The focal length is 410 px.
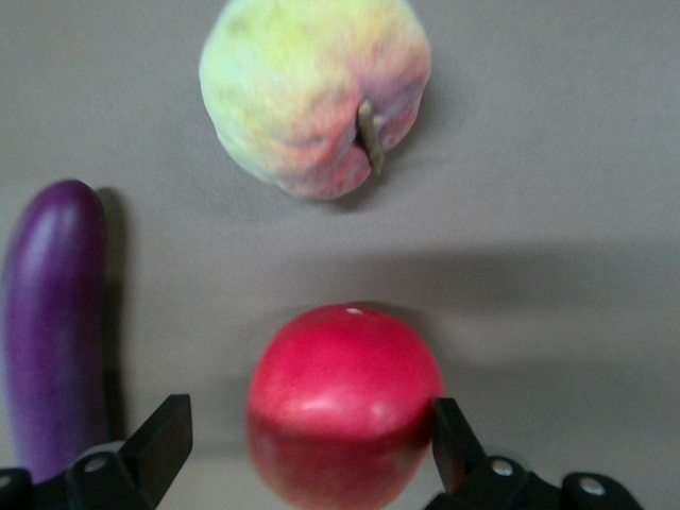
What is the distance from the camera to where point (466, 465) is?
112 mm

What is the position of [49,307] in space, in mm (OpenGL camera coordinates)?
(-130, -23, -180)

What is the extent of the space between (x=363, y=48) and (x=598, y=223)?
0.434ft

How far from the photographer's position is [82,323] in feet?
0.626

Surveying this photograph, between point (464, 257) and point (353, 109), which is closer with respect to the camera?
point (353, 109)

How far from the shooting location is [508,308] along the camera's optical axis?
191 millimetres

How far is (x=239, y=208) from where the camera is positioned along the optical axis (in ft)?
0.651

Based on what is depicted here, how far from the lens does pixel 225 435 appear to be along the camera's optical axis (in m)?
0.218

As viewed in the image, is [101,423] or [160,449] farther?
[101,423]

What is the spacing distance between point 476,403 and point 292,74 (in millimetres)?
168

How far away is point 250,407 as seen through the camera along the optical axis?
0.516 ft

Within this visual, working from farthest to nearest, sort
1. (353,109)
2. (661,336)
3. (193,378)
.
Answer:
(193,378) → (661,336) → (353,109)

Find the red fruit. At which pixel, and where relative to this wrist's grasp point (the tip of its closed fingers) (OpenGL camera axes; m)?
(346, 404), offset (0.012, 0.011, 0.030)

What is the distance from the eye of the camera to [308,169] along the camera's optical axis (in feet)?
0.438

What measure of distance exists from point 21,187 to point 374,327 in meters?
0.196

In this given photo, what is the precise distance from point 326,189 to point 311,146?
0.025m

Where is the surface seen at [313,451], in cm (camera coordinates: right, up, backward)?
(-1.0, -6.4, -13.6)

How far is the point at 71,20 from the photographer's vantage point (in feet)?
0.636
